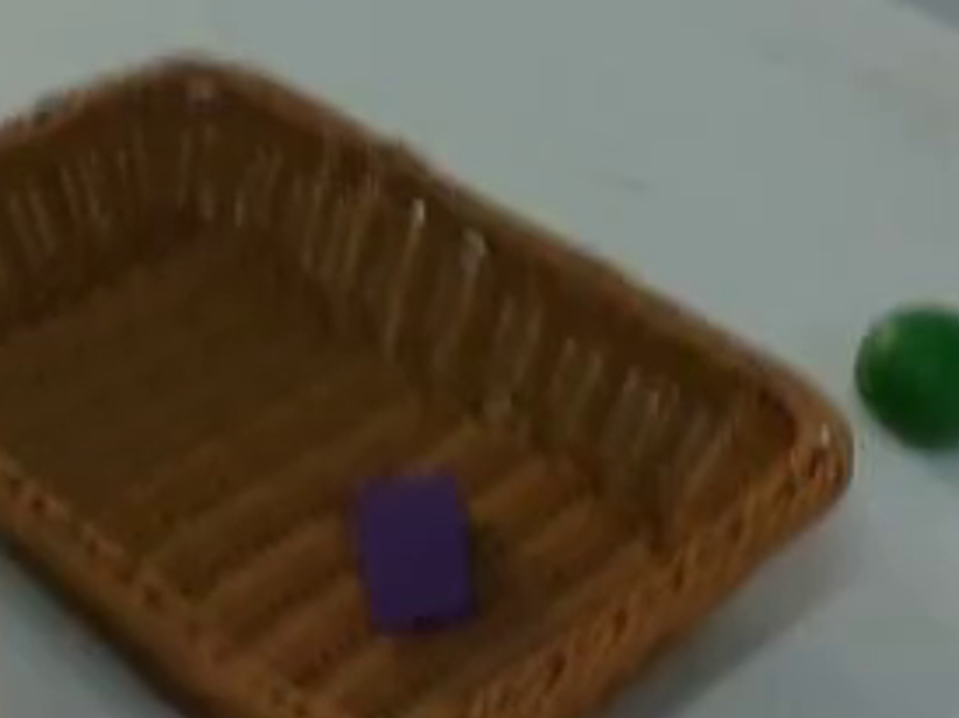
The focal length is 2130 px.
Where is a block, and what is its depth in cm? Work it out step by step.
Pixel: (414, 548)
Edges: (408, 473), (422, 630)
Size in the image = sqrt((422 - 408)^2 + (630 - 473)^2) = 158 px
Physical size ≈ 4.5 cm
Depth = focal length * physical size / size in the image = 2130 * 4.5 / 158 = 60.7 cm
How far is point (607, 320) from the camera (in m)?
0.630
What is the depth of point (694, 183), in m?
0.798
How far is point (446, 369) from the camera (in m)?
0.679
